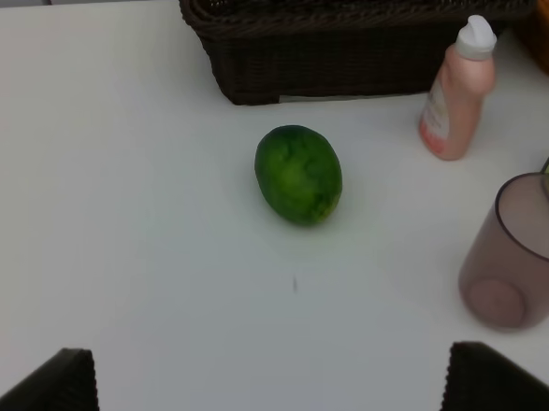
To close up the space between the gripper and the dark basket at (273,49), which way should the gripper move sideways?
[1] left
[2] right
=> 2
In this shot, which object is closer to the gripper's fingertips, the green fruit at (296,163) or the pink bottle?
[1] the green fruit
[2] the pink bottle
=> 1
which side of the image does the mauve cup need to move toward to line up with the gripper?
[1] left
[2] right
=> 1
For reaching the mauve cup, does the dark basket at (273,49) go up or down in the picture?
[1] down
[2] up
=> 1
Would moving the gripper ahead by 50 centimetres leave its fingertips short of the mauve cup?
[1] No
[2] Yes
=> 1
